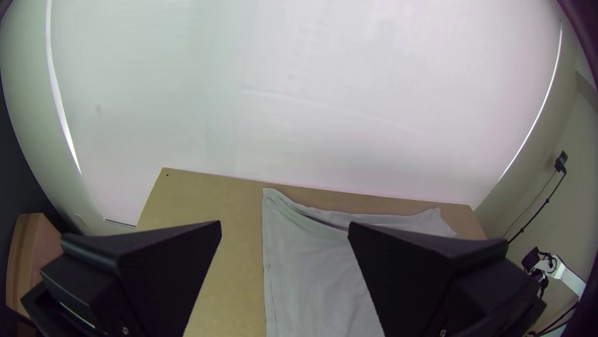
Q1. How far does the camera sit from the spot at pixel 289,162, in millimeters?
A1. 548 millimeters.

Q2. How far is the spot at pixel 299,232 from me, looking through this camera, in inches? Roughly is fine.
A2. 19 inches.

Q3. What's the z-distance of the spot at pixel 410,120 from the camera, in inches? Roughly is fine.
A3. 19 inches.

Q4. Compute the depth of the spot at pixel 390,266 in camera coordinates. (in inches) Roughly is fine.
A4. 3 inches.

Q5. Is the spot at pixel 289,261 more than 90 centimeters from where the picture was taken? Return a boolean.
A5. False

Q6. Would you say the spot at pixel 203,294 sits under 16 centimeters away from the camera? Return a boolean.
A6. False

